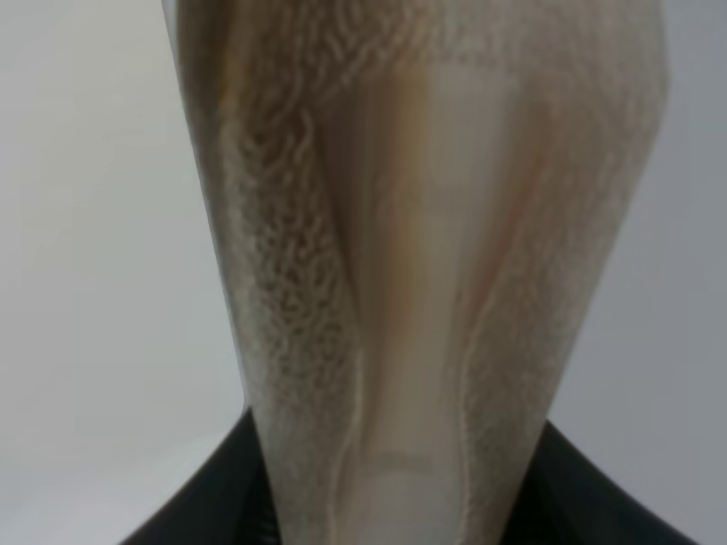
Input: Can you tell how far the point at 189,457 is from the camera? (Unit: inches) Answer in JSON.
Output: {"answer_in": 15.4}
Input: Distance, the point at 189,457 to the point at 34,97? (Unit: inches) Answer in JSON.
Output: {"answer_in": 9.4}
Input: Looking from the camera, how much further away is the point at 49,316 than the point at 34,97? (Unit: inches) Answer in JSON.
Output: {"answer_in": 1.4}
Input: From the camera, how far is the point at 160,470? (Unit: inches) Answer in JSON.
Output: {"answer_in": 14.3}
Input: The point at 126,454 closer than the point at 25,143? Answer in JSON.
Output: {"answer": false}
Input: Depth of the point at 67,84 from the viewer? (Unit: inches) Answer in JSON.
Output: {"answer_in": 8.8}
